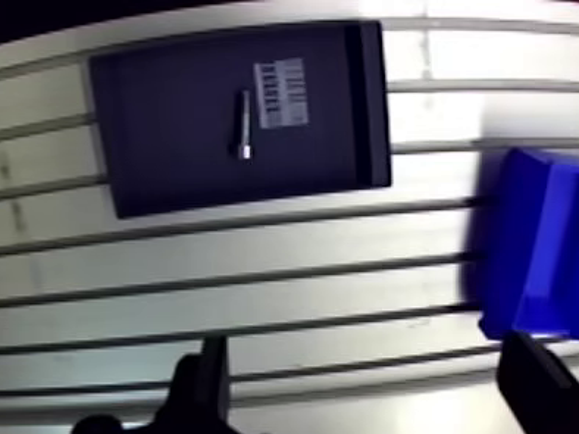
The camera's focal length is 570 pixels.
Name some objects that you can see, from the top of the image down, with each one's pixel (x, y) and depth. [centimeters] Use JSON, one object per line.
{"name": "black tray", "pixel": [281, 111], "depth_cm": 40.9}
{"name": "metal socket tool", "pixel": [243, 149], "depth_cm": 40.8}

